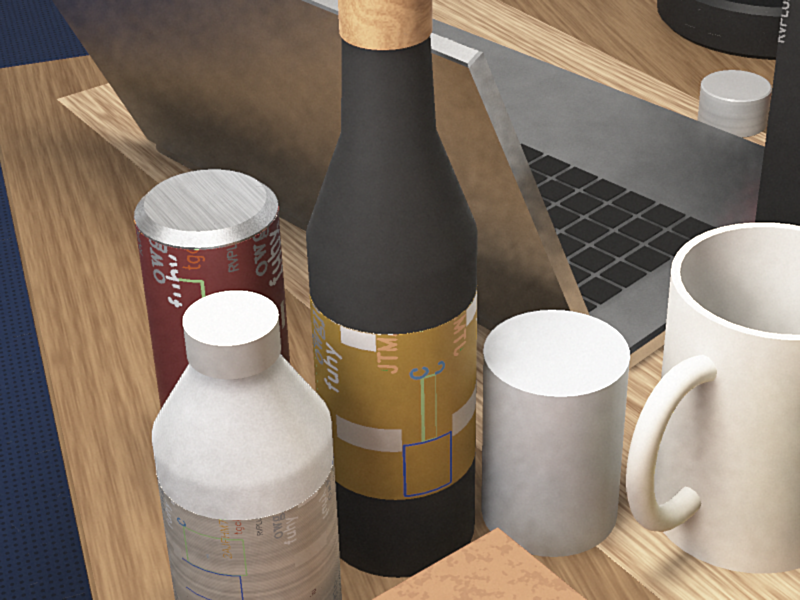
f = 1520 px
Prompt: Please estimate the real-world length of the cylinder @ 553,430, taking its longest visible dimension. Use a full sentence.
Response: Taking its longest dimension, the cylinder @ 553,430 measures about 9.5 cm.

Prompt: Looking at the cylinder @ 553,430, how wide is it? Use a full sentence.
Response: The cylinder @ 553,430 is roughly 5.3 cm across.

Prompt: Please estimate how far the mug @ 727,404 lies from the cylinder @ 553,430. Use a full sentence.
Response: From the mug @ 727,404 to the cylinder @ 553,430 it is 6.3 cm.

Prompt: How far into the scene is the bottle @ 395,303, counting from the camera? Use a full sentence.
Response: Looking through the camera, the bottle @ 395,303 is about 51.4 cm away.

